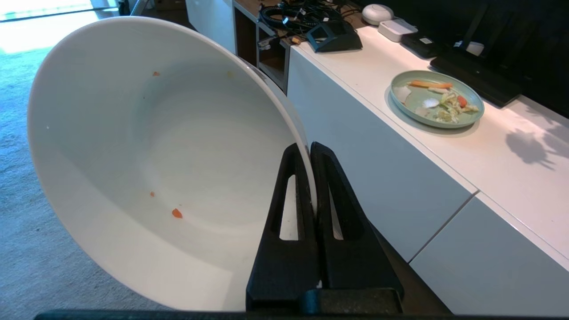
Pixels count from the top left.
* **distance from camera to the surface at <17, 258>:** 30 inches
* **range offset the surface at <462, 39> behind the surface at <487, 162>:** 10 inches
* **distance camera to the surface at <351, 72>:** 28 inches
